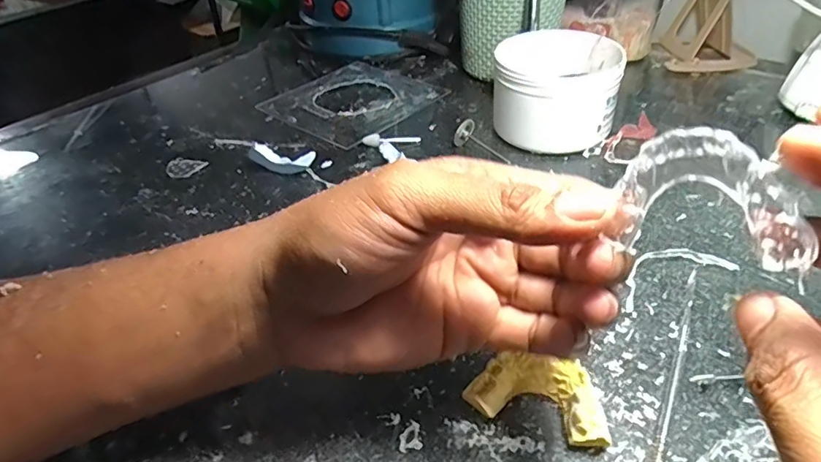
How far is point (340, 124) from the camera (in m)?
0.49
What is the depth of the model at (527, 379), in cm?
23.3
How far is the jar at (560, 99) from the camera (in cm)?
40.6
